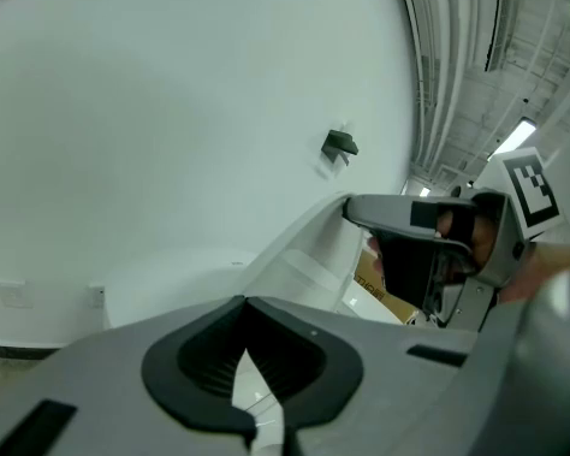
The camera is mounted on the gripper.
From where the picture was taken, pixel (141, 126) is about 9.5 inches away.
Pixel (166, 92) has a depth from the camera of 9.5 inches.
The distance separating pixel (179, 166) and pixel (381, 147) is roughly 62.8 inches.
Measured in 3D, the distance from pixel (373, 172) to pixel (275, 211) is 48.2 inches.
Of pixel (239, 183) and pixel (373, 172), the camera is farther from pixel (373, 172).
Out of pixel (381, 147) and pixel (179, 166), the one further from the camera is pixel (381, 147).
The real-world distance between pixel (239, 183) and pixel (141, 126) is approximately 11.9 inches.
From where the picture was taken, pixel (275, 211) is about 28.1 inches away.
